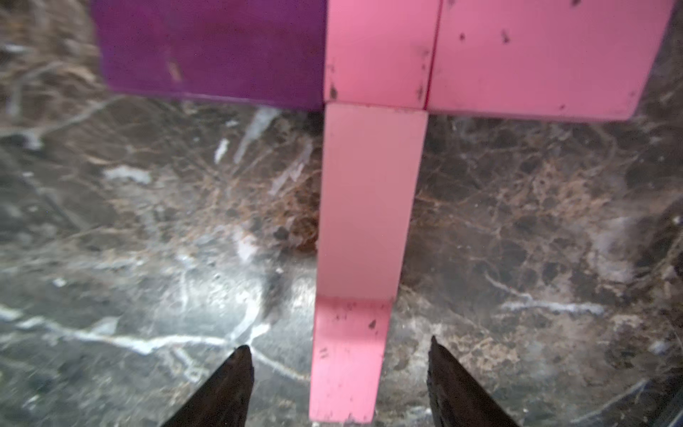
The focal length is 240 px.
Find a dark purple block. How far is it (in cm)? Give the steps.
Position in the image: (226, 49)
Edges: (102, 54), (324, 54)
Size in the image = 324 - 102 = 222 px
Real size ≈ 5.9 cm
Depth = focal length · real size / size in the image = 240 · 5.9 / 222 = 6.4 cm
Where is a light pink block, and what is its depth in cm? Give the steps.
Position in the image: (380, 33)
Edges: (326, 49), (431, 54)
Size in the image = √((431 - 326)² + (54 - 49)²) = 105 px
Real size ≈ 2.8 cm
Depth = focal length · real size / size in the image = 240 · 2.8 / 105 = 6.4 cm
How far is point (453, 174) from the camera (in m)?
0.089
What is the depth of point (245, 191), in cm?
8.9
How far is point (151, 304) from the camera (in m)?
0.103
